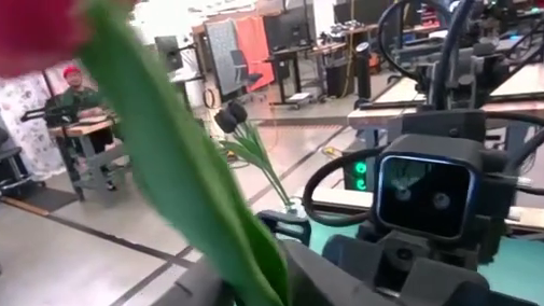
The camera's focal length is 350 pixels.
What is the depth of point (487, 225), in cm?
16.5
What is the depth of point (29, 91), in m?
4.362
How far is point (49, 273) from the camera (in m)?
2.594
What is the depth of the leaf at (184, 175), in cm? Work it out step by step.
Real size ≈ 1.7 cm
Endpoints: (149, 199), (218, 153)
Apparent size = √((218 - 149)² + (199 - 153)²) = 83 px
Distance from the camera = focal length · real size / apparent size = 350 · 1.7 / 83 = 7.2 cm
